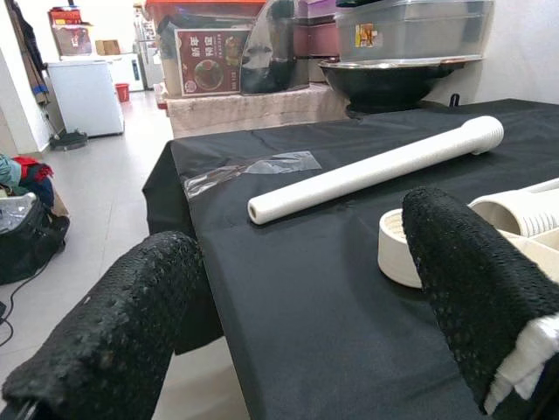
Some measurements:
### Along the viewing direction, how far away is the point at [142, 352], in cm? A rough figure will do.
approx. 7 cm

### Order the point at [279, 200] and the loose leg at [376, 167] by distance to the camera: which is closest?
the point at [279, 200]

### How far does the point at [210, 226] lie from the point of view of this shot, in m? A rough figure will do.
approx. 0.35 m

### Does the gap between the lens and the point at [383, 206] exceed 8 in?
yes

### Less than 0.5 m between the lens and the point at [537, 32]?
no

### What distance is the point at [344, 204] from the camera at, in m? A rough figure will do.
approx. 0.38 m

